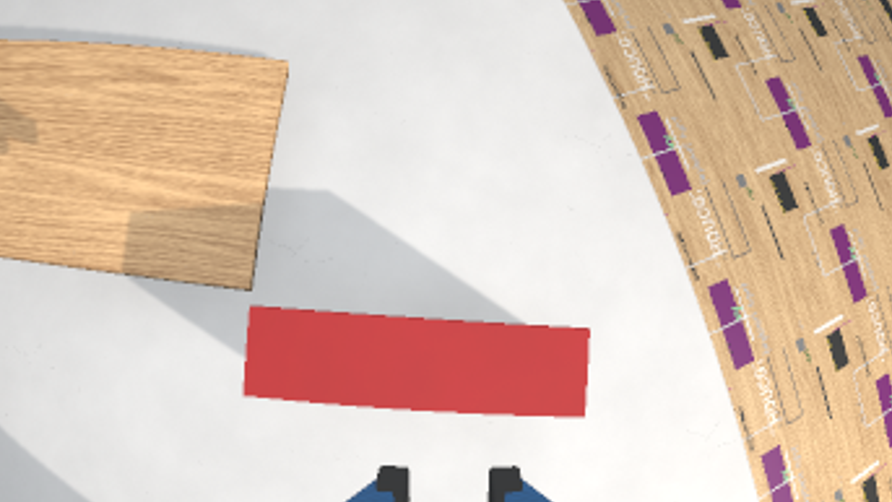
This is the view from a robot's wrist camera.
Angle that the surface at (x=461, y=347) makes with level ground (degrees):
0
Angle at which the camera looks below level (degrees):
79
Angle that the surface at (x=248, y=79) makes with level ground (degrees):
11
